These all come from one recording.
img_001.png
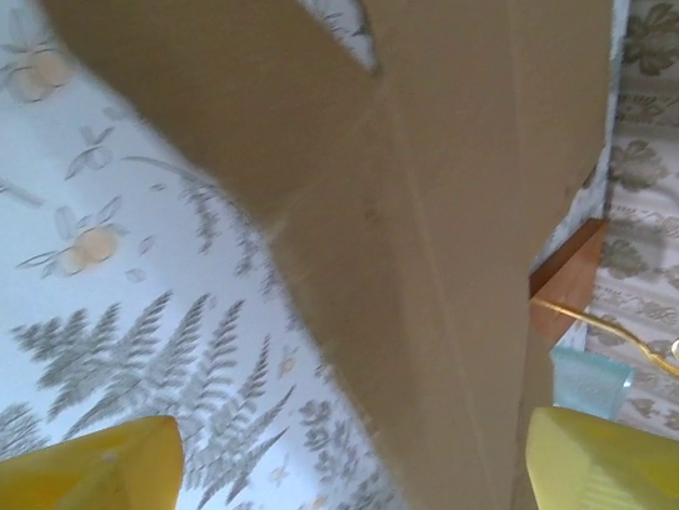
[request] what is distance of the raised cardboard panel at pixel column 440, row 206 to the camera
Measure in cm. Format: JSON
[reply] {"result_cm": 28.3}
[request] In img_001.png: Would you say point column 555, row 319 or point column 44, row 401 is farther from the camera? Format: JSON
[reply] {"result": "point column 555, row 319"}
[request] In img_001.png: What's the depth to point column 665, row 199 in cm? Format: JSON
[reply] {"result_cm": 55.2}
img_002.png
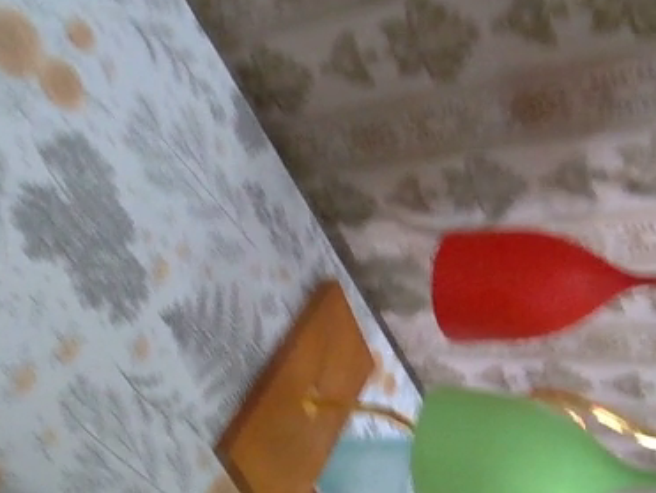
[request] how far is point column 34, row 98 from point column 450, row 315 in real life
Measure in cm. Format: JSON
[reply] {"result_cm": 30.3}
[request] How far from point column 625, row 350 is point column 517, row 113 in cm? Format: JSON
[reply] {"result_cm": 29.1}
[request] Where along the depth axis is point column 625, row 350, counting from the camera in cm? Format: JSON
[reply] {"result_cm": 69.1}
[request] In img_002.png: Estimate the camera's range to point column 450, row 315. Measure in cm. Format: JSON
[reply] {"result_cm": 48.0}
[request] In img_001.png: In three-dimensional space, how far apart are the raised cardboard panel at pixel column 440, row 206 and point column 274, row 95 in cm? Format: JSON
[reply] {"result_cm": 12.9}
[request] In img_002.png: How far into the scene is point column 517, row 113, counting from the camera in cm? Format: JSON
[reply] {"result_cm": 53.5}
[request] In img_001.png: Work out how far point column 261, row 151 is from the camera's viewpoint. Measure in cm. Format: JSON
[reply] {"result_cm": 19.6}
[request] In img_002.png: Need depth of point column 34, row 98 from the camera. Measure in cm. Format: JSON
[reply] {"result_cm": 40.4}
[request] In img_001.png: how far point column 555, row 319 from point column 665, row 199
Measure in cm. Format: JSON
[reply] {"result_cm": 19.5}
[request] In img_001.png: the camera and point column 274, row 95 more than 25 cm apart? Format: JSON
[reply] {"result": false}
